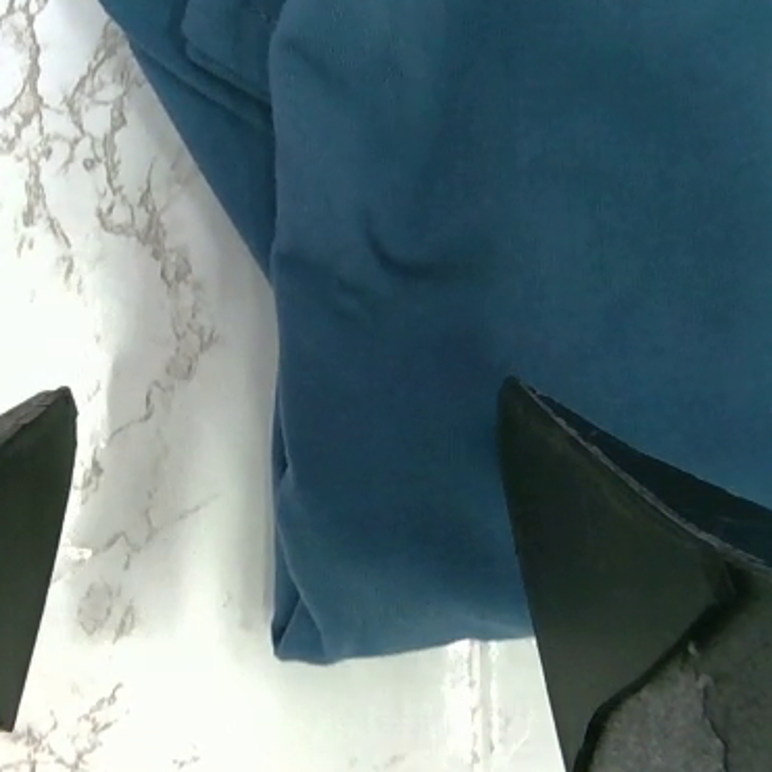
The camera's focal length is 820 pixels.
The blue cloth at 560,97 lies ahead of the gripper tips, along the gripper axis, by 3.9 cm.
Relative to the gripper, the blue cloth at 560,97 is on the right.
